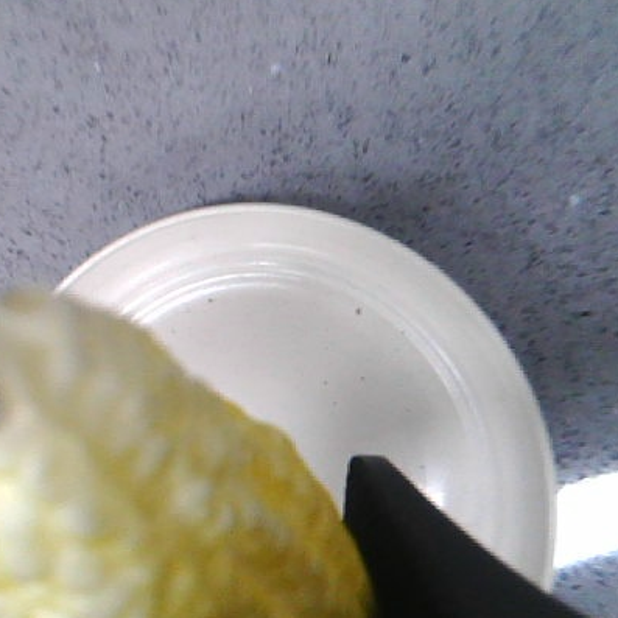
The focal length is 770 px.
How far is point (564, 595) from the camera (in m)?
0.267
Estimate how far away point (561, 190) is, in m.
0.279
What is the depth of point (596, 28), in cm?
28.2
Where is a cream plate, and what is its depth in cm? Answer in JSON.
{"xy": [310, 316], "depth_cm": 28.6}
